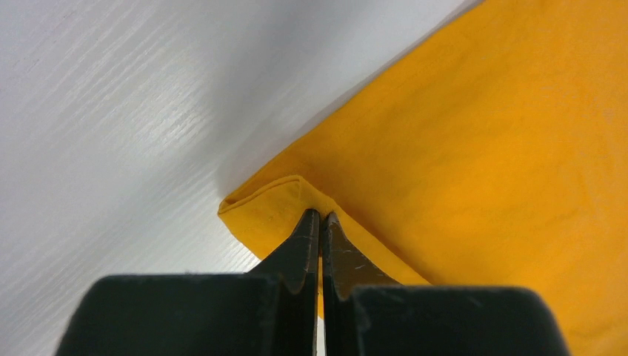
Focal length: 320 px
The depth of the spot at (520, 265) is 26.1 centimetres.
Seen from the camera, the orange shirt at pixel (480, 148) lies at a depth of 21.3 centimetres.
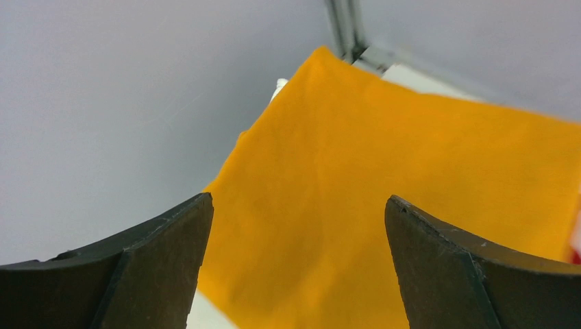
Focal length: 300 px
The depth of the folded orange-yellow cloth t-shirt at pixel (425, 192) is 22.8 centimetres.
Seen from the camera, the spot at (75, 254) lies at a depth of 7.6 centimetres.
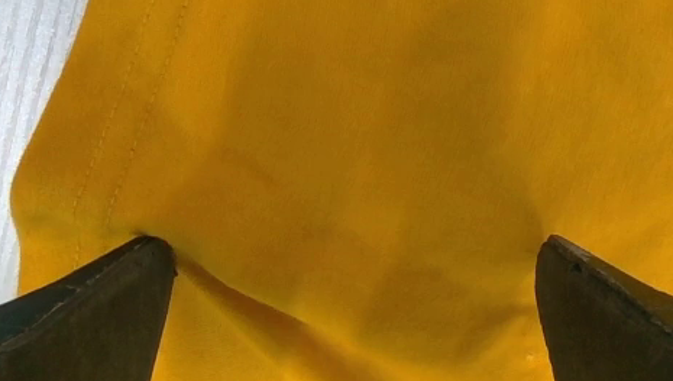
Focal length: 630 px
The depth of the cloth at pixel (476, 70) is 14.3 centimetres.
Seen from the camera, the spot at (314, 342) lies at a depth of 16.3 centimetres.
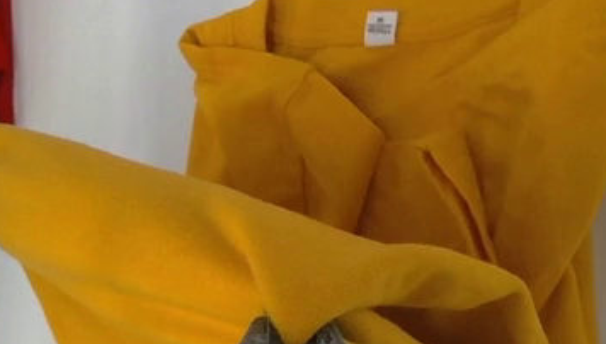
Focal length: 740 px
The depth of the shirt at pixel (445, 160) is 27.1 centimetres.
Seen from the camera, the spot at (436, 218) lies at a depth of 28.0 centimetres.
